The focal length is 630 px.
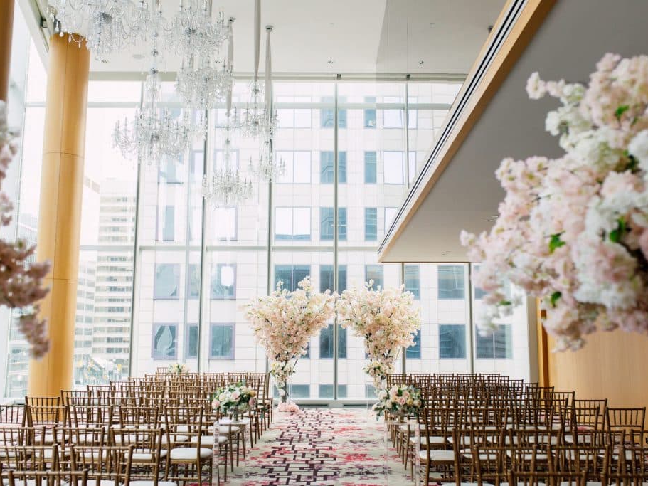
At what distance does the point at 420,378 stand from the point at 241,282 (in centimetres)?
532

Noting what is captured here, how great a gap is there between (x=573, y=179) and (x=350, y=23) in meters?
11.8

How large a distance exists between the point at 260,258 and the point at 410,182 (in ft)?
22.1

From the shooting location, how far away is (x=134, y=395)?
803 cm

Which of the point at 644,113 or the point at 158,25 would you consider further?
the point at 158,25

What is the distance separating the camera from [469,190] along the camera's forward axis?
6.79 meters

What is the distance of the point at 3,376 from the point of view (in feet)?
43.0

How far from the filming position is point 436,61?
6051 mm

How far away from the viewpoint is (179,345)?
14258mm

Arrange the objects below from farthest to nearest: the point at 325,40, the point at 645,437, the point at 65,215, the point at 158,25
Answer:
the point at 325,40 > the point at 65,215 > the point at 645,437 > the point at 158,25

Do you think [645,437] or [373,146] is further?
[373,146]

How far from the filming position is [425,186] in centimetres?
662

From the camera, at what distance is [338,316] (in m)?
13.0

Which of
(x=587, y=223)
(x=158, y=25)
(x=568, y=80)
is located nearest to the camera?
(x=587, y=223)

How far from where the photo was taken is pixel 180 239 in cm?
1449

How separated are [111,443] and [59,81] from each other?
8200mm

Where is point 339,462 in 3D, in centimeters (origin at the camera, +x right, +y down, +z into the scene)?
(19, 263, 759)

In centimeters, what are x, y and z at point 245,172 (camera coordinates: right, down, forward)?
(-181, -163, 1473)

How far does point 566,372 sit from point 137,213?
383 inches

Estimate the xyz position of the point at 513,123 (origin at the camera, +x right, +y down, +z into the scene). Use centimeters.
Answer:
(138, -87, 456)

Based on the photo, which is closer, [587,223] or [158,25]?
[587,223]

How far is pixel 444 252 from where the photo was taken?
12191mm

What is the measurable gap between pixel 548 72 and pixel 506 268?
2.35 meters
